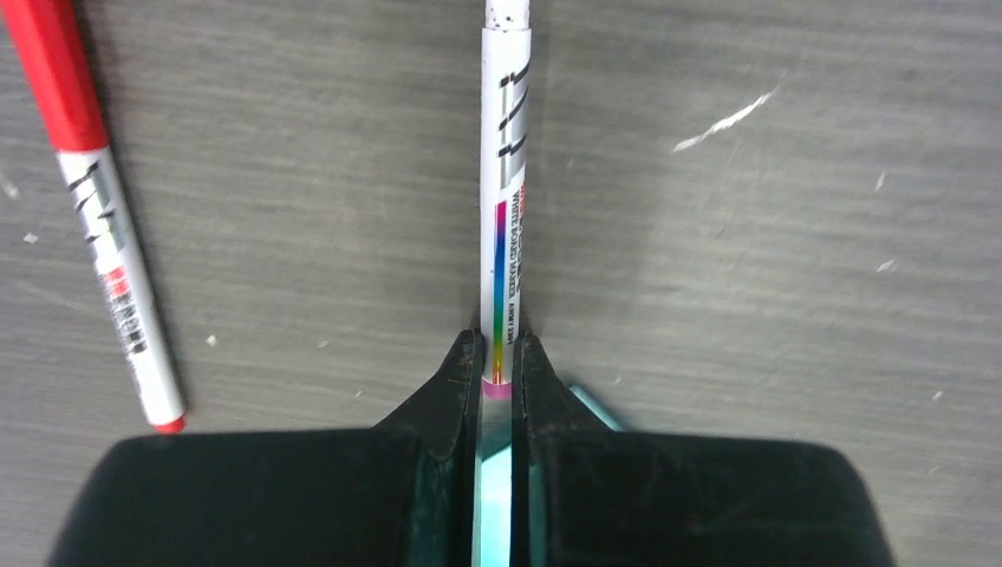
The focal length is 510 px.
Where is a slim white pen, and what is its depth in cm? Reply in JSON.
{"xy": [506, 38], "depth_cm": 10.2}
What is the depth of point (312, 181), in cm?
13.1
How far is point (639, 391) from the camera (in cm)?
16.0
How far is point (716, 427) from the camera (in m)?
0.166
